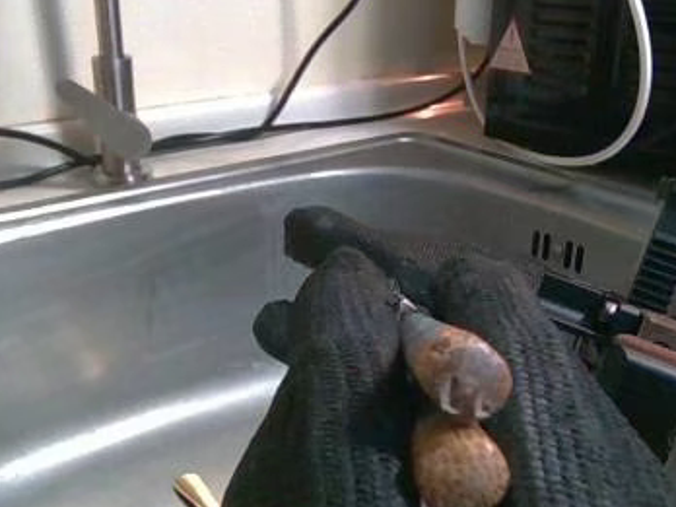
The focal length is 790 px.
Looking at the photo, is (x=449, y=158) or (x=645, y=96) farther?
(x=449, y=158)

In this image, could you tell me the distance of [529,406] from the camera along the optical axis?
0.07 metres

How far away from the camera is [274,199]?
23.36 inches

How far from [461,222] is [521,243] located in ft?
0.18

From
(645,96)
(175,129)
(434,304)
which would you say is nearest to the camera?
(434,304)

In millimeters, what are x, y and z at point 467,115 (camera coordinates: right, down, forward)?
(124, -131, 751)

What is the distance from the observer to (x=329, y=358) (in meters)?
0.07

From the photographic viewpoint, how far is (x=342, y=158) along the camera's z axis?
64.0 centimetres

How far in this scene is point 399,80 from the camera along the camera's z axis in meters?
0.79

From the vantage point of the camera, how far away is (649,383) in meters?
0.13

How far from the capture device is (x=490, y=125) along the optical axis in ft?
2.22

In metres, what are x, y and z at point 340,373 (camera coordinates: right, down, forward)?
(0.000, 0.011, 0.073)

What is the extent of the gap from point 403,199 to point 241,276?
141mm

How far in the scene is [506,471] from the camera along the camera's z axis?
0.205 ft

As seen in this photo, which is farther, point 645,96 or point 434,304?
point 645,96

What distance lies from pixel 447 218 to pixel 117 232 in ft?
0.82

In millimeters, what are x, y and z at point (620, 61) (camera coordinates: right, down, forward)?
(207, -140, 570)

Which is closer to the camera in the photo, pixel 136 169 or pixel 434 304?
pixel 434 304

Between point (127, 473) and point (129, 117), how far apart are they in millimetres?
241

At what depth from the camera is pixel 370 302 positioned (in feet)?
0.28

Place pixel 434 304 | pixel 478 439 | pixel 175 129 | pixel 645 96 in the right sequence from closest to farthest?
pixel 478 439, pixel 434 304, pixel 645 96, pixel 175 129

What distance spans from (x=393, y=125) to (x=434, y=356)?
2.250ft

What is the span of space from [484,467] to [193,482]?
0.49m
